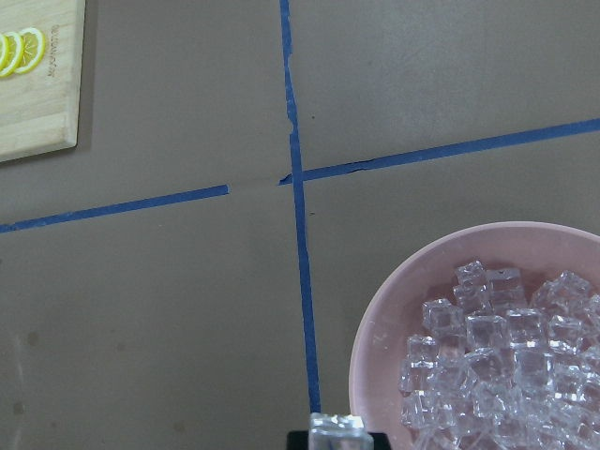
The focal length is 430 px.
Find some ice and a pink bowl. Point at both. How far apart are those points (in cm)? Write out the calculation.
Ice: pixel (526, 328), depth ≈ 30.4 cm
Pink bowl: pixel (542, 248), depth ≈ 28.0 cm
Gap across the image ≈ 5.7 cm
Depth gap = 30.4 - 28.0 = 2.4 cm
Distance = sqrt(gap across the image^2 + depth gap^2) = sqrt(5.7^2 + 2.4^2) = 6.2 cm
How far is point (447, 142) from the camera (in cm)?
38.4
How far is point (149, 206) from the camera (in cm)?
45.4
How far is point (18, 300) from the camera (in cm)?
47.6
